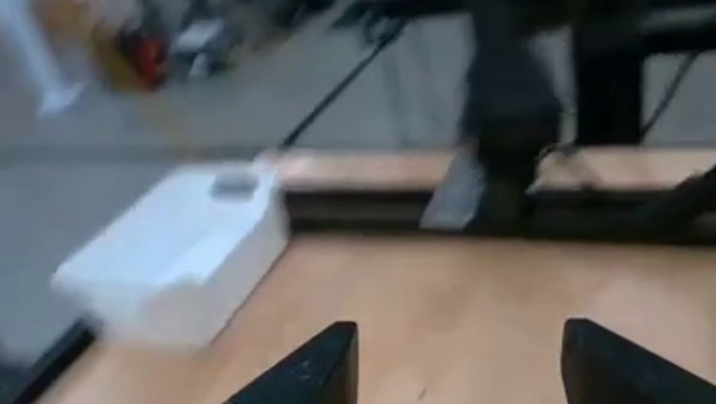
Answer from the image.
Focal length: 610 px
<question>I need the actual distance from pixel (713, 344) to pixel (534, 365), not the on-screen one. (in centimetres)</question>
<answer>13 centimetres</answer>
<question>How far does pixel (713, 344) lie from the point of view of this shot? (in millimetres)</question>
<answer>411 millimetres</answer>
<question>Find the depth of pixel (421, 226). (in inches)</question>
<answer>24 inches</answer>
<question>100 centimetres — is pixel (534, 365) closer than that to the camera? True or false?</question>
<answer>true</answer>
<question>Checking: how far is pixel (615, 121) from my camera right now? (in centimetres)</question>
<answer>80 centimetres</answer>
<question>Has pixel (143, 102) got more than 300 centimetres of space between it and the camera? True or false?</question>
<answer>true</answer>
